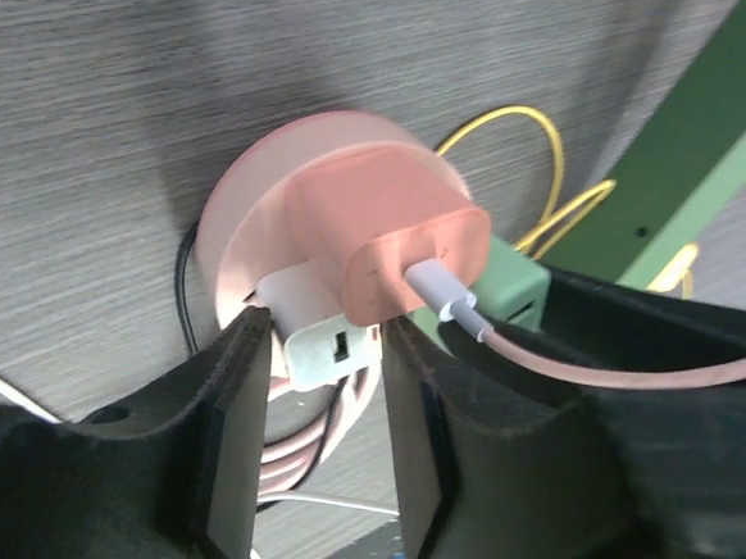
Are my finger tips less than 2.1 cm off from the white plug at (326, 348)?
Yes.
